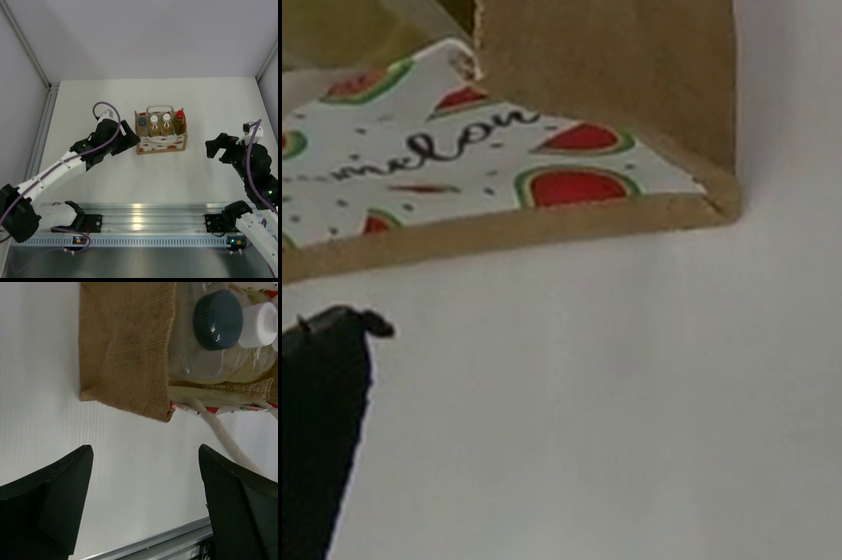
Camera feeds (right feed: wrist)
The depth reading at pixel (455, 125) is 0.331 meters.
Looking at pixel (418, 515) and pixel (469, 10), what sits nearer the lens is pixel (469, 10).
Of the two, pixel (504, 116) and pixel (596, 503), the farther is pixel (596, 503).
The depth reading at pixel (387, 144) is 0.337 meters.
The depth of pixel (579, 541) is 0.392 meters.
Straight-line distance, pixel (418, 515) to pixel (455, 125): 0.161 meters.
